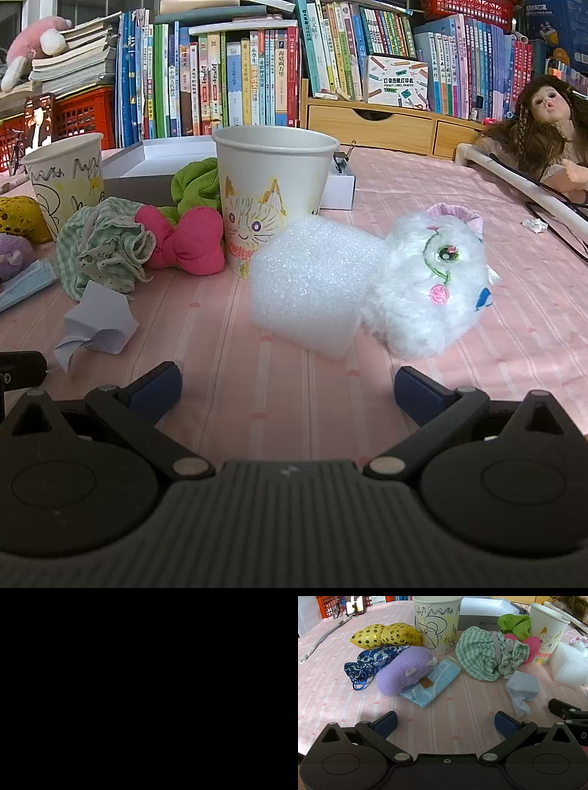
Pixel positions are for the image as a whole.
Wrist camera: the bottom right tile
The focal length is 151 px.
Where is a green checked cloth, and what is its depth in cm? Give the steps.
Pixel: (483, 654)
Endpoints: (457, 642), (517, 668)
Size in pixels = sqrt((517 - 457)^2 + (668 - 642)^2) = 65 px
Actual size: about 8.5 cm
Distance = focal length * actual size / size in pixels = 151 * 8.5 / 65 = 19.7 cm
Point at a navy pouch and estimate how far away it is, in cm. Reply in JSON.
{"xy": [373, 661], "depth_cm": 18.0}
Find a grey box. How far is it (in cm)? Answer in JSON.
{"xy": [483, 610], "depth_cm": 41.9}
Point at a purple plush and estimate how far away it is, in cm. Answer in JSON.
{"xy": [403, 672], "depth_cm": 15.3}
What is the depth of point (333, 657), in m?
0.242
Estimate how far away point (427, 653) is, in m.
0.175
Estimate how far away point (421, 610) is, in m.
0.190
